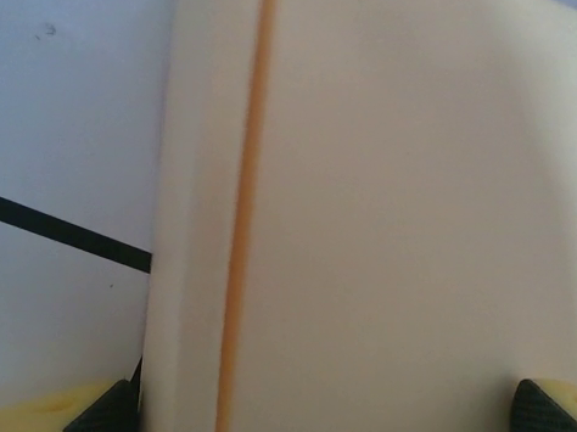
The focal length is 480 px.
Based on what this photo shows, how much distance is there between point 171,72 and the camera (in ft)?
0.304

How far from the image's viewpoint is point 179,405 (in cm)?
7.0

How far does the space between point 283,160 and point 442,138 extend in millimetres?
28

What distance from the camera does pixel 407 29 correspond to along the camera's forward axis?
77mm

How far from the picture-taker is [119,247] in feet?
0.312

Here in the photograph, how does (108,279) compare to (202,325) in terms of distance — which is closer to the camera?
(202,325)

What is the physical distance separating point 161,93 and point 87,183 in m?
0.022

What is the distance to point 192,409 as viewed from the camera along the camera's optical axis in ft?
0.230

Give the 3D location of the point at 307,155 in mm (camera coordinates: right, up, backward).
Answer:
(3, 9, -74)

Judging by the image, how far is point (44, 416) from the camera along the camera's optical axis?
0.075 meters

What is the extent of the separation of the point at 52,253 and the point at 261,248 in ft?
0.141

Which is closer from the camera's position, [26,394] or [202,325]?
[202,325]

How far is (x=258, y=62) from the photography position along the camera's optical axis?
0.074m

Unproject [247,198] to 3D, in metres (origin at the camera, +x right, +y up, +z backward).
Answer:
(-0.006, 0.003, -0.072)

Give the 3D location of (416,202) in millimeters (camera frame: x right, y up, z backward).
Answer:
(22, 2, -80)

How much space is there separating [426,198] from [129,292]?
6.0 cm

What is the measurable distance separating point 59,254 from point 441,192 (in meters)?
0.070

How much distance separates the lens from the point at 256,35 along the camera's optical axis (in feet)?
0.242

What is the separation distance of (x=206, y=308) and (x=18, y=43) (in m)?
0.056

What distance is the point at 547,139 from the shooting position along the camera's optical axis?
8.9 cm
